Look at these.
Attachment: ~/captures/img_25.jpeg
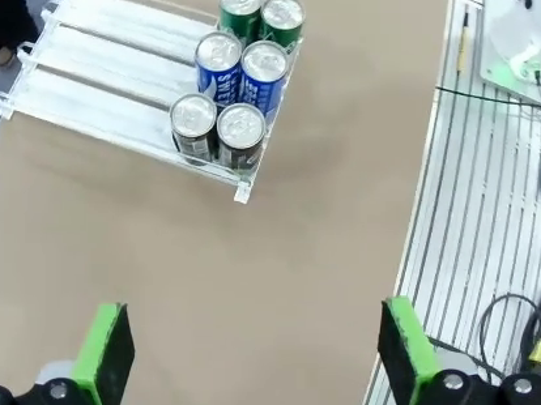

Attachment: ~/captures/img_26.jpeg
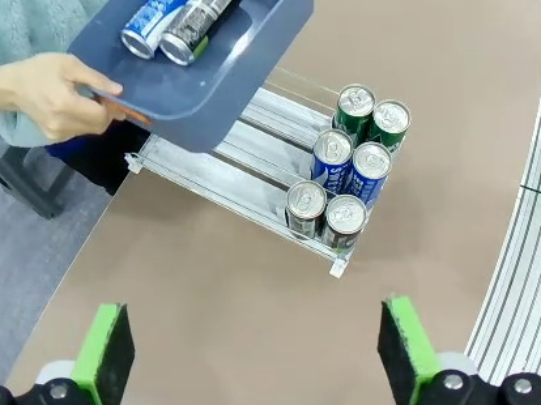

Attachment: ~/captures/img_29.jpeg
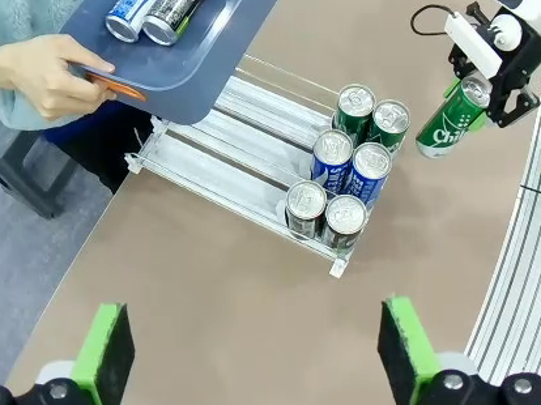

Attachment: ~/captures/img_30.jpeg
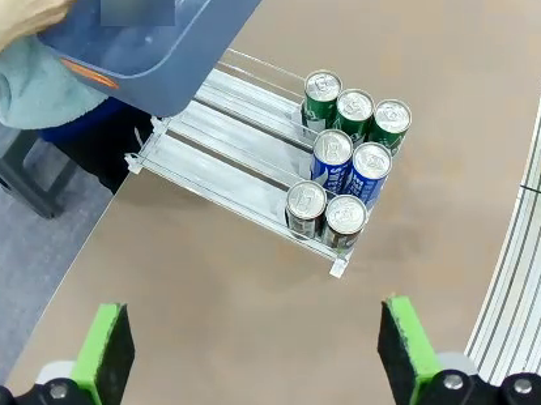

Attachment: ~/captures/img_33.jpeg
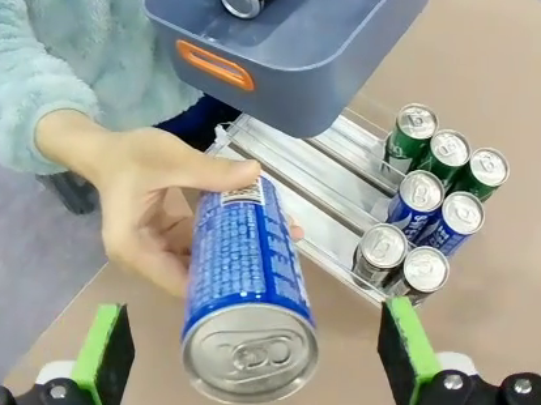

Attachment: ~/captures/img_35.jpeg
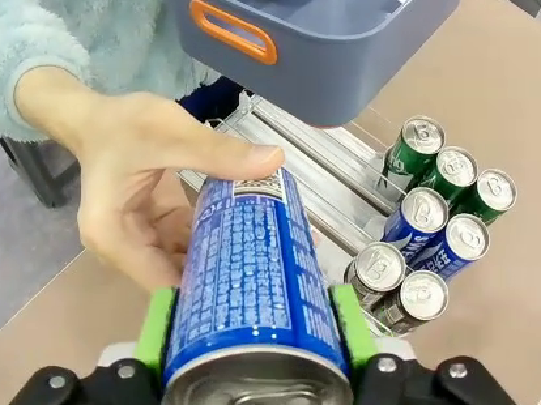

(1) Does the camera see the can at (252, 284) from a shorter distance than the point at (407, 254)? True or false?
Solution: True.
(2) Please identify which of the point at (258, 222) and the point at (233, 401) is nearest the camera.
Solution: point at (233, 401)
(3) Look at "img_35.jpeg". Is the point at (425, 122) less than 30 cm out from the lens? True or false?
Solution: False.
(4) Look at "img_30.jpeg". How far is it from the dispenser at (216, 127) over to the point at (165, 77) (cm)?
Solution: 29.8
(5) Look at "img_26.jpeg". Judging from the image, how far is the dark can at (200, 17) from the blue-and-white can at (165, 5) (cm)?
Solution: 4.9
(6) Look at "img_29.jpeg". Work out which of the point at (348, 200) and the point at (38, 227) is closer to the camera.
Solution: point at (348, 200)
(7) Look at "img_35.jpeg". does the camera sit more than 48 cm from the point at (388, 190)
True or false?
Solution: True.
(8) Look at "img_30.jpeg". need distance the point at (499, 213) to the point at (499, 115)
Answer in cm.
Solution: 18.3
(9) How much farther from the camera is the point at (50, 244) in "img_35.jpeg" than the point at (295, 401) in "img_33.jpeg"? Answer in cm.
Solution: 92.5
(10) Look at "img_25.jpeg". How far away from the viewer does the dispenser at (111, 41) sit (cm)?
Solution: 63.2
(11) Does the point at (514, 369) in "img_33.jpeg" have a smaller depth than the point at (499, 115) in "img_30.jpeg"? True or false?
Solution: True.
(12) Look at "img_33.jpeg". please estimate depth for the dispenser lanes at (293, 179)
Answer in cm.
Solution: 67.9
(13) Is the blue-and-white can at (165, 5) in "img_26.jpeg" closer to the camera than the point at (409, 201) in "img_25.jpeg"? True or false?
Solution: True.
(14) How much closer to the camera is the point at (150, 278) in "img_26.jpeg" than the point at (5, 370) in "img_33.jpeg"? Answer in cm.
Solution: 71.0
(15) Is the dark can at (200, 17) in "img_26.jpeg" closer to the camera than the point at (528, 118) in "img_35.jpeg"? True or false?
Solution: True.
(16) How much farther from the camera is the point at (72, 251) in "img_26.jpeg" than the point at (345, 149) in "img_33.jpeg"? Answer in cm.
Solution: 93.7
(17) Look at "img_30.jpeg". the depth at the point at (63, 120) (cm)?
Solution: 72.8
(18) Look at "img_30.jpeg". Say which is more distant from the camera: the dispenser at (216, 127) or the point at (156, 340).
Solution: dispenser at (216, 127)
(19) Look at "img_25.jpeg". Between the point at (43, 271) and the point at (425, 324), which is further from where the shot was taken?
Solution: point at (425, 324)
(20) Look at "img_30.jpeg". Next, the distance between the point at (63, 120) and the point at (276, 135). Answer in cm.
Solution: 35.9
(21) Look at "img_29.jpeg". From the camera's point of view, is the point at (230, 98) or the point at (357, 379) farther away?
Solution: point at (230, 98)
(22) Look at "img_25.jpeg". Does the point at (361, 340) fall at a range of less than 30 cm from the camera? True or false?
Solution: False.
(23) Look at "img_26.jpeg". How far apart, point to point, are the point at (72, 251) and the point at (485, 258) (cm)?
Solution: 142.8
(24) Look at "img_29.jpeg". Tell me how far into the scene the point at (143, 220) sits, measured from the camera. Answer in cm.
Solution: 72.2
